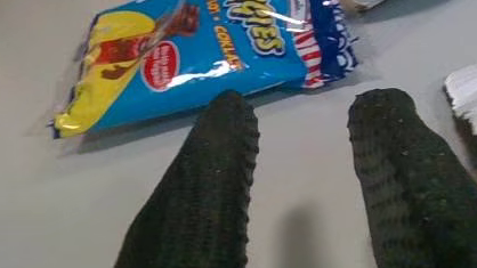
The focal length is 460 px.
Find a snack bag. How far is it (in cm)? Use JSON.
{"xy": [255, 24], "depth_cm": 21.8}
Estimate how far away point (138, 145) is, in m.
0.219
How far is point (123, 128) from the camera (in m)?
0.234
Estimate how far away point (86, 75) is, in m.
0.231
